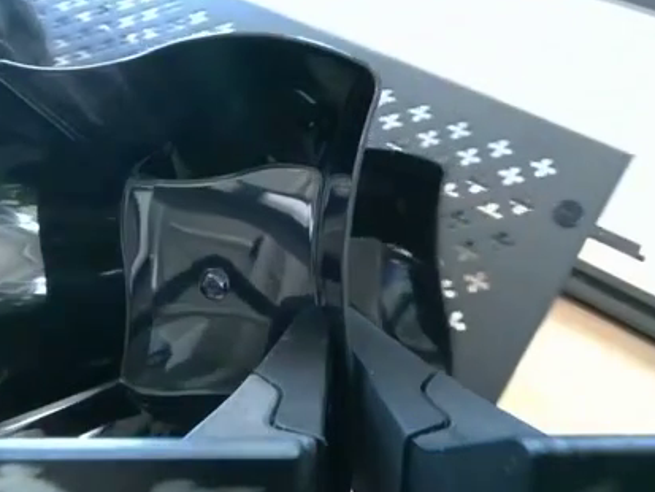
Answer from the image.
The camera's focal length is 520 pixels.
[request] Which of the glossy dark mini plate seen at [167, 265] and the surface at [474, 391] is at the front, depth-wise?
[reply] the glossy dark mini plate seen at [167, 265]
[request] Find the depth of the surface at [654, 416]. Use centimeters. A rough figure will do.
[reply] ~29 cm
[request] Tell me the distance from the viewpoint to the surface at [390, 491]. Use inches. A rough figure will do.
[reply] ~3 in
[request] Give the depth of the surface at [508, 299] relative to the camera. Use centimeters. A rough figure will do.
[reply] ~17 cm
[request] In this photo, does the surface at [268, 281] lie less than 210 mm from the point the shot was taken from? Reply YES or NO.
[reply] YES
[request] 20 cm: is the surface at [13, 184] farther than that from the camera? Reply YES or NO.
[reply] NO
